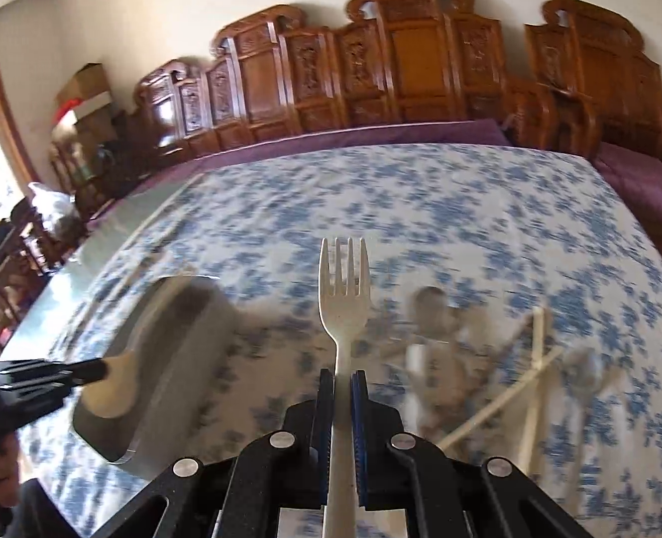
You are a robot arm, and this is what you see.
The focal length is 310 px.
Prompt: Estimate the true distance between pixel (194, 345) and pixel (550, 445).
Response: 0.300 m

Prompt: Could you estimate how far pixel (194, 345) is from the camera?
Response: 0.248 m

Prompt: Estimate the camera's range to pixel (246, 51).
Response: 1.181 m

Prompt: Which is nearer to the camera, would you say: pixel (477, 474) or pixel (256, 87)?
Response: pixel (477, 474)

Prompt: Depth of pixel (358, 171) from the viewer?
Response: 0.547 m

